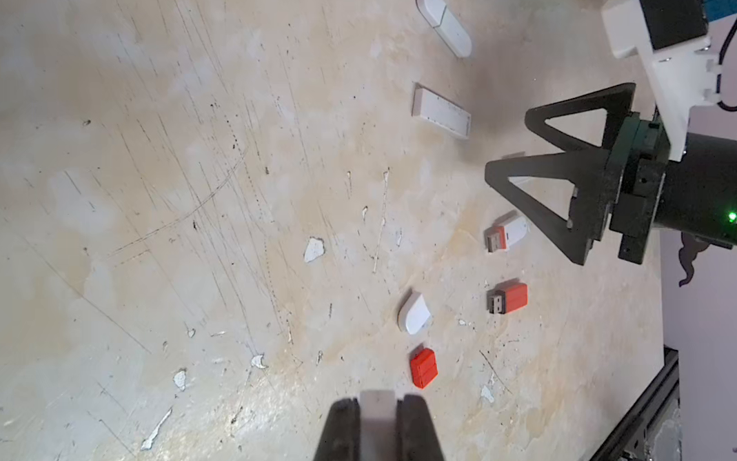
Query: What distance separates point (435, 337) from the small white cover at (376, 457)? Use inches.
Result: 9.6
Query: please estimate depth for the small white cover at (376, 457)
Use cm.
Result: 8.2
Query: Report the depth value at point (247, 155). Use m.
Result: 0.210
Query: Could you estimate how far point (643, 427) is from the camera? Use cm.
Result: 64.2
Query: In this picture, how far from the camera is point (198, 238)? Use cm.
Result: 19.7
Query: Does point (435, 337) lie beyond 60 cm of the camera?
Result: no
